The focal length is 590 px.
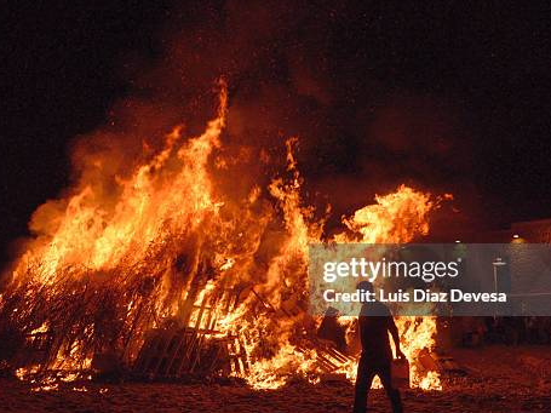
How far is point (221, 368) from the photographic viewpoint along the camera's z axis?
10.7m

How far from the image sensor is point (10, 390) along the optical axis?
9.18m

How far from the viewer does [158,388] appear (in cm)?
969

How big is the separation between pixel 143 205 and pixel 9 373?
4239 mm

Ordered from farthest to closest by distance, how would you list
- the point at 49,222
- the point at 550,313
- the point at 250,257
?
1. the point at 550,313
2. the point at 49,222
3. the point at 250,257

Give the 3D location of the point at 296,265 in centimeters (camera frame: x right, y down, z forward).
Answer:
(44, 129, 1290)

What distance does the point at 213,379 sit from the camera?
10320mm

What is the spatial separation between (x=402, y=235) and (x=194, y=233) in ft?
16.0

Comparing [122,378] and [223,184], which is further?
[223,184]

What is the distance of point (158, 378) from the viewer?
10296 mm

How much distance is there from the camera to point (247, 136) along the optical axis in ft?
47.9

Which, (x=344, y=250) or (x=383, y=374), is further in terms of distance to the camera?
(x=344, y=250)

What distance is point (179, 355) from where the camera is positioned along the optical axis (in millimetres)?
10662

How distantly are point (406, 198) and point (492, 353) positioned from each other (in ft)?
15.6

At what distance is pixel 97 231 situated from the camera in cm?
1304

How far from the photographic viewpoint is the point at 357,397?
22.2ft

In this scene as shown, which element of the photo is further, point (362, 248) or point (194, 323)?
point (362, 248)

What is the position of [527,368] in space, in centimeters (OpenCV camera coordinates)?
(513, 331, 1244)

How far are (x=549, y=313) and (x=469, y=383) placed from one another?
425 inches

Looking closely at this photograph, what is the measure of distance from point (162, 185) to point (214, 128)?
1.77 metres

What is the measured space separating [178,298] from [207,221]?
5.50 ft

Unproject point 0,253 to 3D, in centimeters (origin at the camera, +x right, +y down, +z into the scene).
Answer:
(-1537, 265, 3235)

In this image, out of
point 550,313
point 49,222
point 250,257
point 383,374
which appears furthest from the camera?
point 550,313
